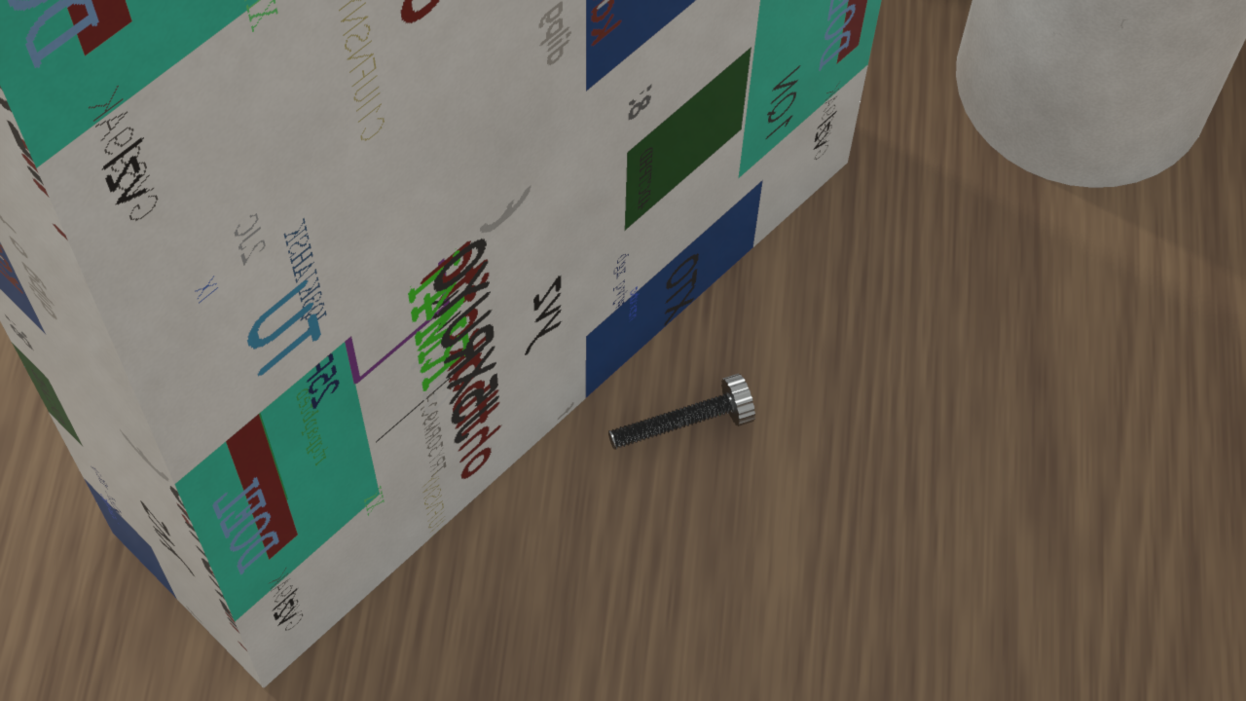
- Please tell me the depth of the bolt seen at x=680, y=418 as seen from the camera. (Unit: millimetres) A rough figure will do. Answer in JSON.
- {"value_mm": 486}
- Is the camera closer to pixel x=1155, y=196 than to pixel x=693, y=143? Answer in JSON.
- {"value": false}
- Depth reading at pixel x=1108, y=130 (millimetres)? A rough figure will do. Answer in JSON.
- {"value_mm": 504}
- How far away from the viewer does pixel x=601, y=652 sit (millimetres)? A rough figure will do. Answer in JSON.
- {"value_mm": 467}
